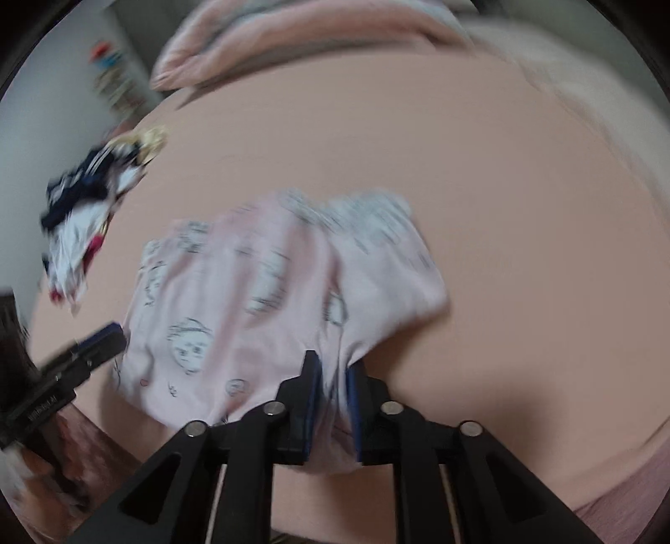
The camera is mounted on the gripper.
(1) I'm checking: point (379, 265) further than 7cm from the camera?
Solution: yep
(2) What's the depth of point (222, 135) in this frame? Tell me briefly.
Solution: Looking through the camera, point (222, 135) is about 33.4cm away.
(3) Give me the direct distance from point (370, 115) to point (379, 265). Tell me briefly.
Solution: The estimated distance from point (379, 265) to point (370, 115) is 22.1cm.
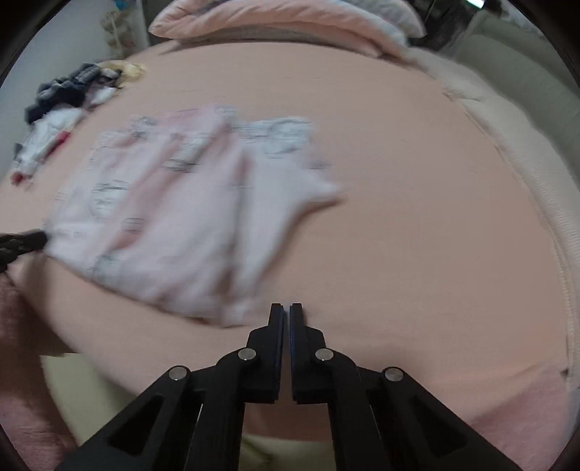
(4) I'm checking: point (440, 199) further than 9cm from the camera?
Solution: yep
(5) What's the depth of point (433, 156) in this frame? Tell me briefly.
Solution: Looking through the camera, point (433, 156) is about 20.6cm away.
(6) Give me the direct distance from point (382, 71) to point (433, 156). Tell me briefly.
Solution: The estimated distance from point (433, 156) to point (382, 71) is 31.4cm.
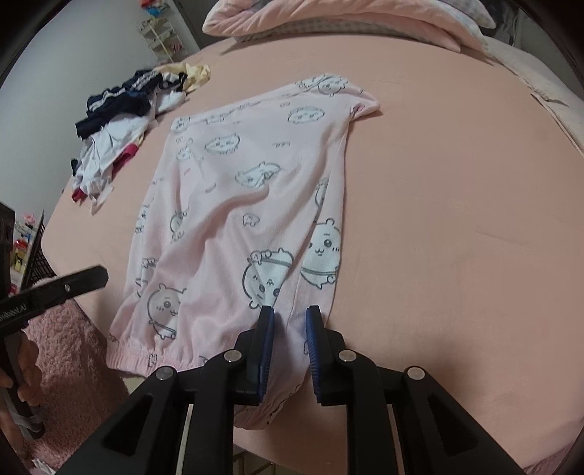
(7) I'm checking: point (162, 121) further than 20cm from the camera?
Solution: yep
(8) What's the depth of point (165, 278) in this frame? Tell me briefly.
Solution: Looking through the camera, point (165, 278) is about 14.0cm away.
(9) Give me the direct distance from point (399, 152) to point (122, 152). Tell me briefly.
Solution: The estimated distance from point (122, 152) to point (399, 152) is 48.9cm.
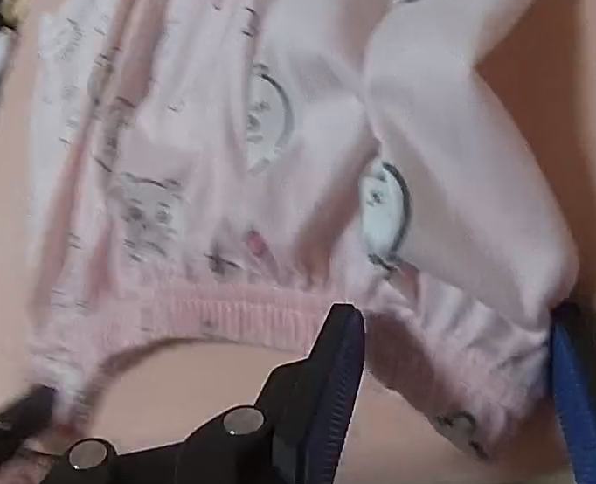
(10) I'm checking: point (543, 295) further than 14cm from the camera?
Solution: nope
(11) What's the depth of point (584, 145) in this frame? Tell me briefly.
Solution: Looking through the camera, point (584, 145) is about 11.6cm away.
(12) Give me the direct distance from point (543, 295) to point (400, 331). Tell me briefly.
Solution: The estimated distance from point (400, 331) to point (543, 295) is 3.7cm.
